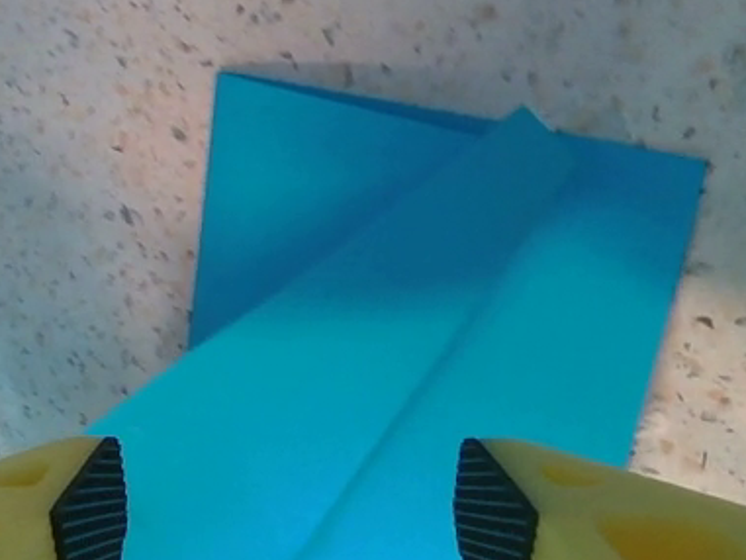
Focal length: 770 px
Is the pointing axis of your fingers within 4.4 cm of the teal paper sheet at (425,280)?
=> Yes.
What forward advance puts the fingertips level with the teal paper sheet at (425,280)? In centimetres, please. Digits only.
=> 5
